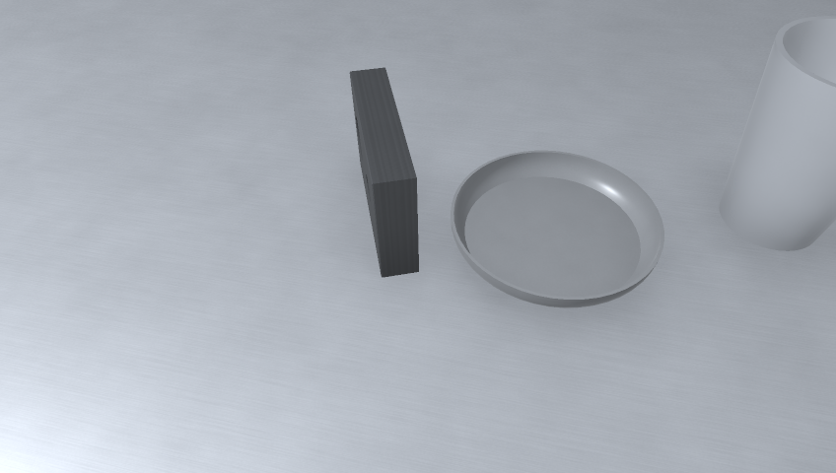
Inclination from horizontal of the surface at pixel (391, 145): 0°
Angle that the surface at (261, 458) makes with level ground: 0°
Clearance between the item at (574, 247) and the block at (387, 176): 20 millimetres
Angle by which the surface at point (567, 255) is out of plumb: 90°
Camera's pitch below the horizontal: 47°
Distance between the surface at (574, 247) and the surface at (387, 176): 116 millimetres
